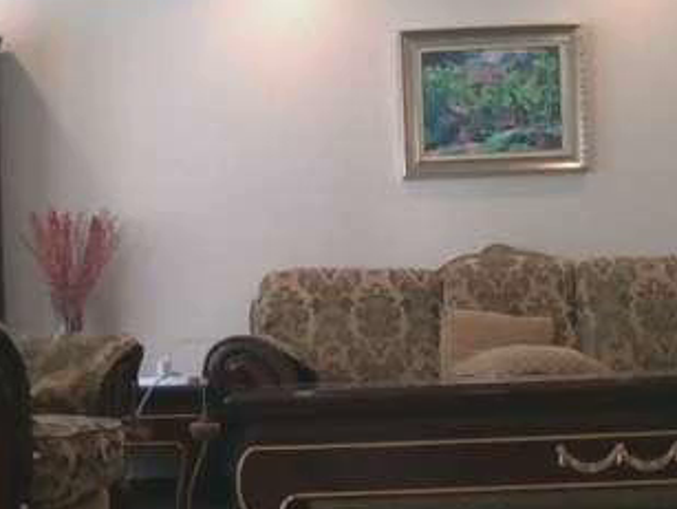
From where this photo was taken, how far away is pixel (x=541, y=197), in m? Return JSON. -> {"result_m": 3.91}
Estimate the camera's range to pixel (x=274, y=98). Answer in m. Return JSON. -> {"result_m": 3.97}
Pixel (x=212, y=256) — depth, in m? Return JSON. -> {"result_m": 3.87}
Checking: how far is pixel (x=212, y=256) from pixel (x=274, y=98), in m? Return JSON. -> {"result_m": 0.76}
